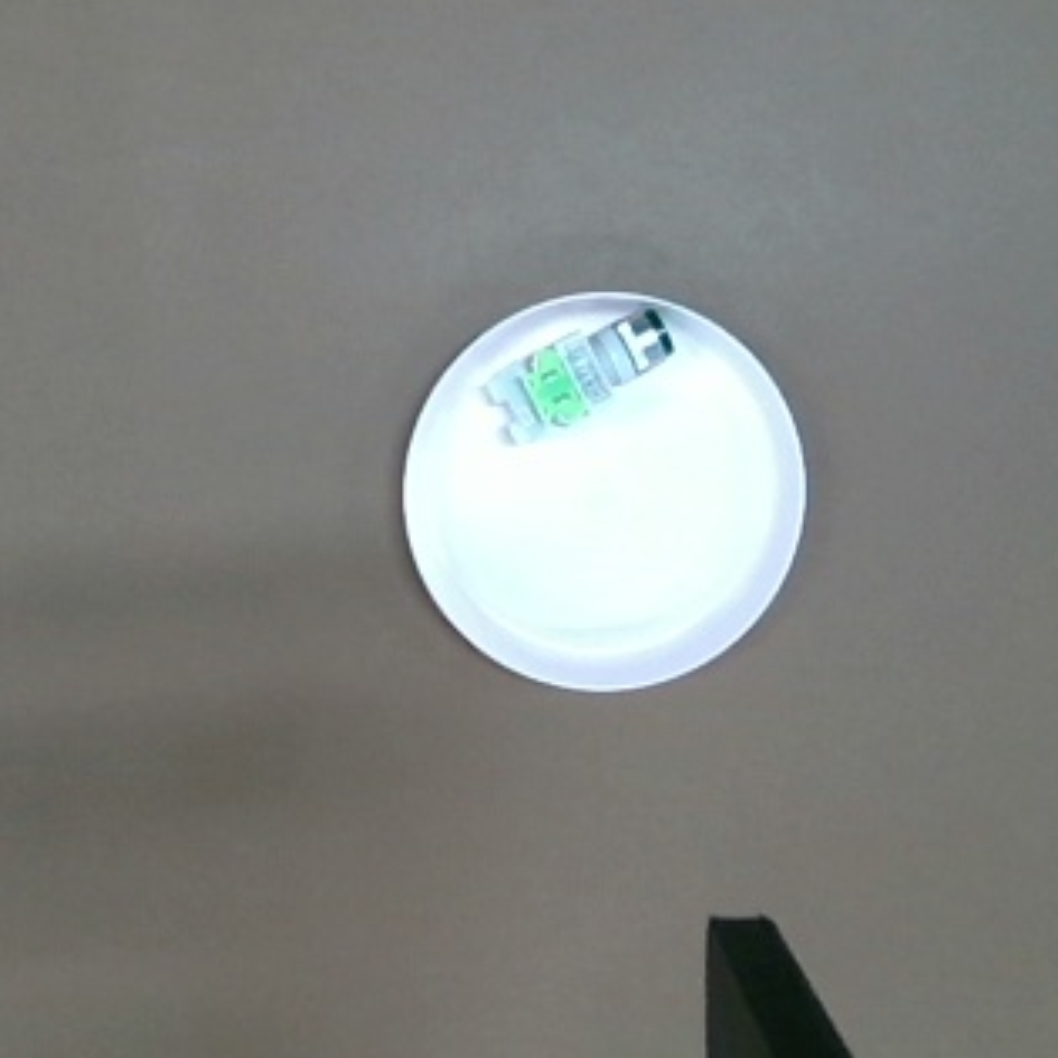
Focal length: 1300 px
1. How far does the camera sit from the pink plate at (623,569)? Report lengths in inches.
24.2 inches
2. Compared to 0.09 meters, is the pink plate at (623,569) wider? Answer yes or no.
yes
